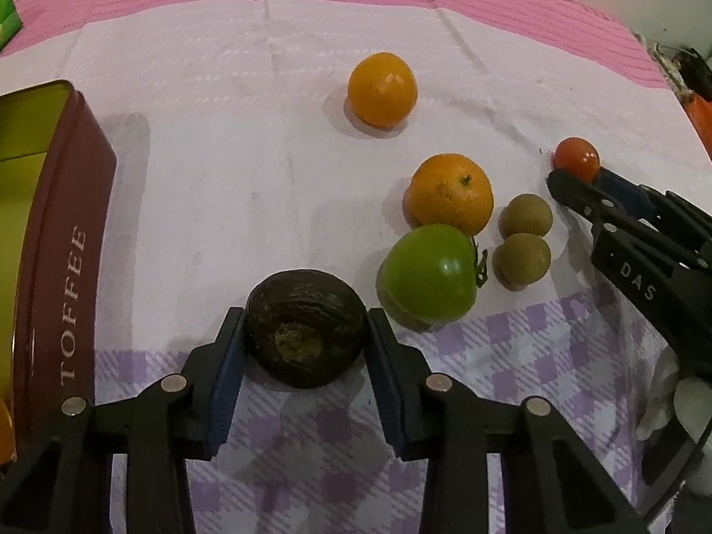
Query: Toward the green tomato seen at x=432, y=274: must the dark round fruit seen at x=307, y=327 shift left or right in the frame?
Result: Right
Query: Does the dark round fruit seen at x=307, y=327 have a width smaller than 83 millimeters? (yes/no)
Result: Yes
